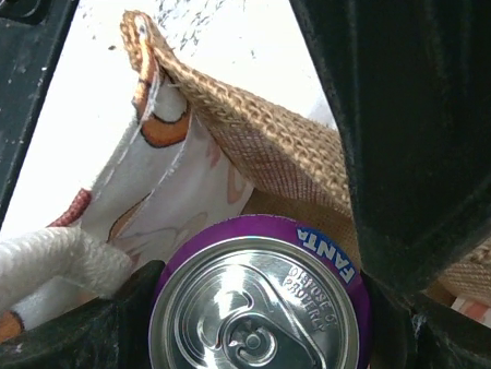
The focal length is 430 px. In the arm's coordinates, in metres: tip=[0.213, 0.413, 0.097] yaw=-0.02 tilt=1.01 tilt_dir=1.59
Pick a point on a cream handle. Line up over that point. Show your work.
Cream handle: pixel (33, 263)
Spot straight below the gripper: (265, 268)
Offset right in the image ≈ -0.039 m
Offset up in the image ≈ 0.001 m
Image right, in the arm's axes = (cos(yaw), sin(yaw)) = (cos(-0.02), sin(-0.02)) = (1.000, -0.020)
Image up, in the arm's axes = (-sin(yaw), cos(yaw)) = (0.020, 1.000)
Move = offset right × image right + offset up × image up = -0.039 × (1.000, -0.020) + 0.001 × (0.020, 1.000) = (-0.039, 0.002) m
Target = tip + move = (0.213, 0.413) + (-0.039, 0.002) = (0.174, 0.415) m
Length of the move = √((-0.039)² + 0.002²) = 0.039 m
Lined up already (within 0.02 m)? 0.039 ≥ 0.02, so no
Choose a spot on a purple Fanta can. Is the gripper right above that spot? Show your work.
Purple Fanta can: pixel (255, 350)
Spot straight below the gripper: (265, 268)
Offset right in the image ≈ 0.001 m
Offset up in the image ≈ -0.021 m
Image right, in the arm's axes = (cos(yaw), sin(yaw)) = (cos(-0.02), sin(-0.02)) = (1.000, -0.020)
Image up, in the arm's axes = (-sin(yaw), cos(yaw)) = (0.020, 1.000)
Move = offset right × image right + offset up × image up = 0.001 × (1.000, -0.020) + (-0.021) × (0.020, 1.000) = (0.001, -0.021) m
Target = tip + move = (0.213, 0.413) + (0.001, -0.021) = (0.214, 0.392) m
Length of the move = √(0.001² + (-0.021)²) = 0.021 m
Lined up (within 0.02 m)? 0.021 ≥ 0.02, so no
